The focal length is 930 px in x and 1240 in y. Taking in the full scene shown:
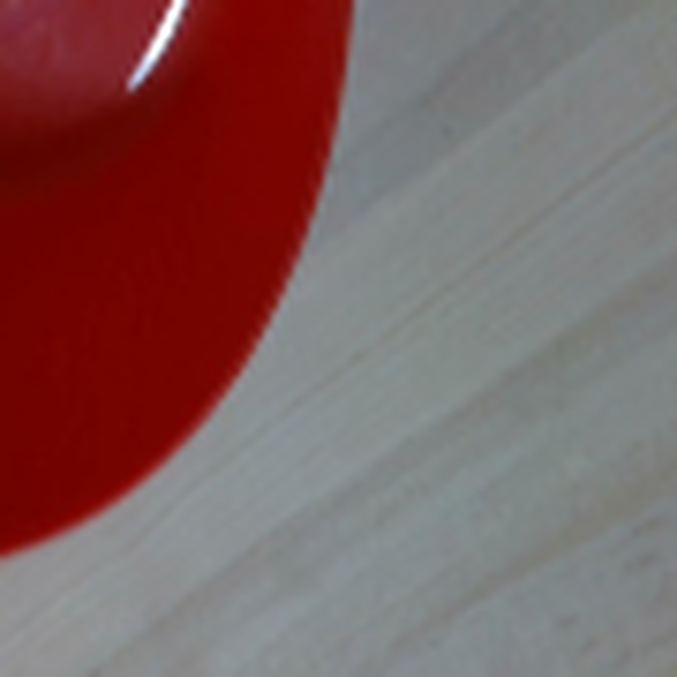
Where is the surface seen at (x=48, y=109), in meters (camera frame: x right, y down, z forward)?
(-0.042, -0.025, 0.140)

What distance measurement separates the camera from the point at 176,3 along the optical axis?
0.443 feet

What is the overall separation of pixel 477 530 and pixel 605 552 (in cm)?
2.6

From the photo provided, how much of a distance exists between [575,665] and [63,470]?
4.79 inches

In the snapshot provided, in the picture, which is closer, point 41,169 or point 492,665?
point 41,169

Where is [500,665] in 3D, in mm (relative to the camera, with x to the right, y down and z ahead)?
(35, 53, 198)

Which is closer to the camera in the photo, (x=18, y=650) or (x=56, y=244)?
(x=56, y=244)

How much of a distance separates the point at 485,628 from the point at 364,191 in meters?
0.081

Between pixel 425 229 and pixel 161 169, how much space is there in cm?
4.5

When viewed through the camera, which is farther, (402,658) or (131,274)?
(402,658)

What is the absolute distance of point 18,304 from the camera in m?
0.132

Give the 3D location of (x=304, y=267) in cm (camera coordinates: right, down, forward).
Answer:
(-0.6, -0.9, 15.8)

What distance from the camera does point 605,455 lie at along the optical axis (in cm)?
17.4

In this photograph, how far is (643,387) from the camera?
16.8 centimetres

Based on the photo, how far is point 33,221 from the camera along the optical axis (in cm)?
13.8

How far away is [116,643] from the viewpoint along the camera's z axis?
195mm

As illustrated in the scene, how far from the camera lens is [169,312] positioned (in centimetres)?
12.6

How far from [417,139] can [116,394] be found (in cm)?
5.6

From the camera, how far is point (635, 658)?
0.647 ft

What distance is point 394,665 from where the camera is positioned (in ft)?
0.649
